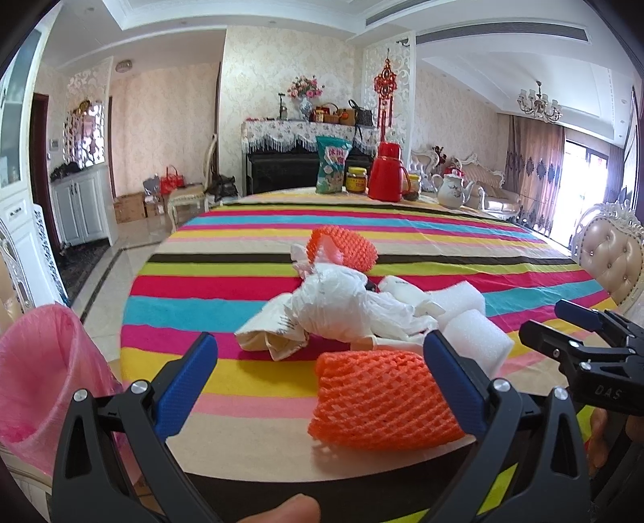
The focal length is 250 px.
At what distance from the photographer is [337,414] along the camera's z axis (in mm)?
136

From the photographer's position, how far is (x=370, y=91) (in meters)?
2.51

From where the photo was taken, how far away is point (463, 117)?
3495 mm

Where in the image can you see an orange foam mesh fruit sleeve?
(382, 396)

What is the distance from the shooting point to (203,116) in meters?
3.06

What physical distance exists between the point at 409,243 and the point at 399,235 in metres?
0.05

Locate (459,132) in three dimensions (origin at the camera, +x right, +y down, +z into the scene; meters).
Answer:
(2.555, -2.442, 3.593)

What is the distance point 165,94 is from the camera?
2604mm

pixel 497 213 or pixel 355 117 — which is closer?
pixel 355 117

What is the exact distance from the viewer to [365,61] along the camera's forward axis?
2.41 meters

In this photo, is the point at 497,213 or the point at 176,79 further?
the point at 497,213

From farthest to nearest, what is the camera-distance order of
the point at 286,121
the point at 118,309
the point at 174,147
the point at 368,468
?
the point at 174,147, the point at 286,121, the point at 118,309, the point at 368,468

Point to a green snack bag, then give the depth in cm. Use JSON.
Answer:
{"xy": [331, 169], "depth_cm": 91.6}

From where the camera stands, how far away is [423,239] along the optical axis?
573 mm

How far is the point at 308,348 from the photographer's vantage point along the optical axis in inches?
10.08

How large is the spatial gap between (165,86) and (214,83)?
82.8cm

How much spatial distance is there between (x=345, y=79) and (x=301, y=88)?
0.75 meters

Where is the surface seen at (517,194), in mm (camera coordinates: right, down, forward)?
(4055, -1448, 3788)

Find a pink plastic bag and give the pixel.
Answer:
(44, 374)

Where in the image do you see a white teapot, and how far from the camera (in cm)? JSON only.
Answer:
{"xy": [453, 191], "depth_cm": 89.3}

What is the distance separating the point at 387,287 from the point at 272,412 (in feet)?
0.65

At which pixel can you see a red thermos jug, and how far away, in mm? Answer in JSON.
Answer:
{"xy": [385, 173], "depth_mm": 875}

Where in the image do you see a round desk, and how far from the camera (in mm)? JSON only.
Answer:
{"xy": [250, 258], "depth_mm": 439}
